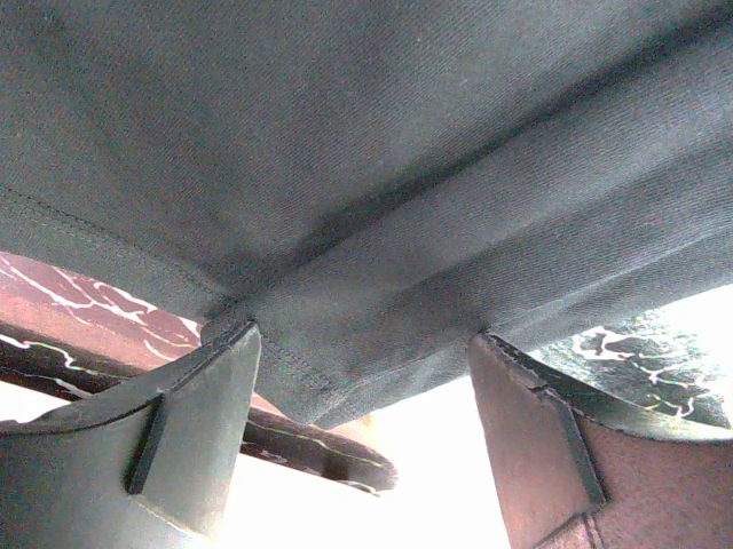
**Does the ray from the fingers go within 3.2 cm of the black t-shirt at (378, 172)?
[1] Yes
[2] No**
2

